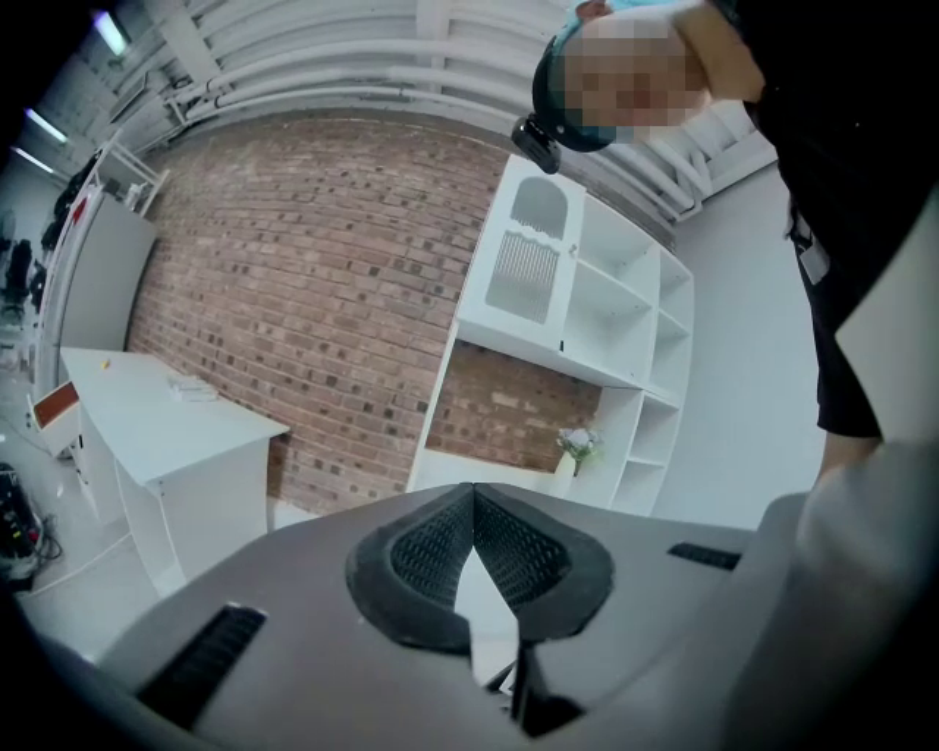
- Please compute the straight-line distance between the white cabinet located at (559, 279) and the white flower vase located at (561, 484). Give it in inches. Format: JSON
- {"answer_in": 29.0}
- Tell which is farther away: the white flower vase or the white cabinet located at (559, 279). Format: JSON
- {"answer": "white flower vase"}
